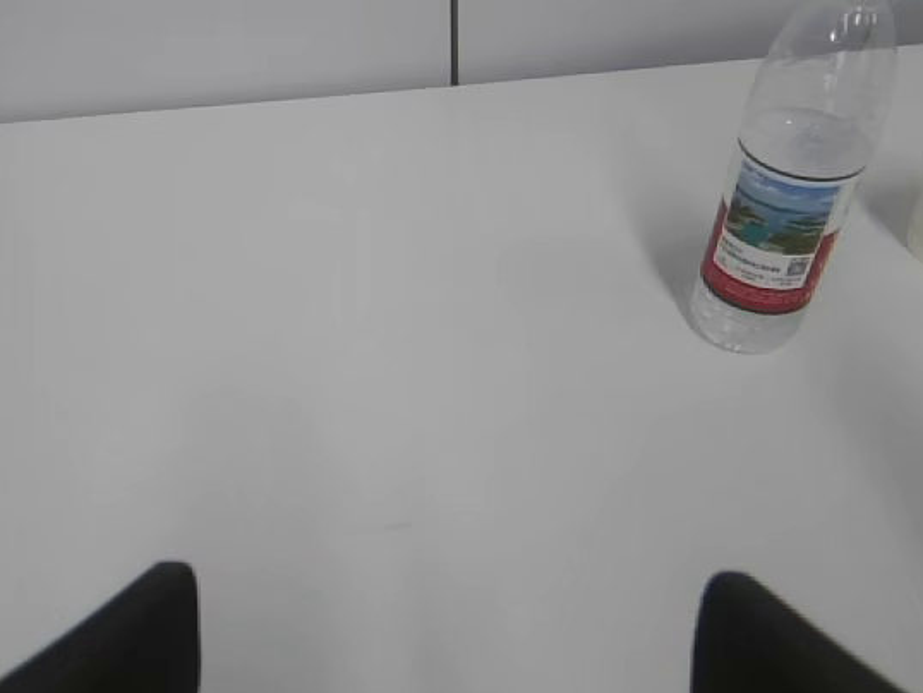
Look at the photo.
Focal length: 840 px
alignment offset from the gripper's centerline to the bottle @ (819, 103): right 0.165m; up 0.056m
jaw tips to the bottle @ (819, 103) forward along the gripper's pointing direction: 0.301m
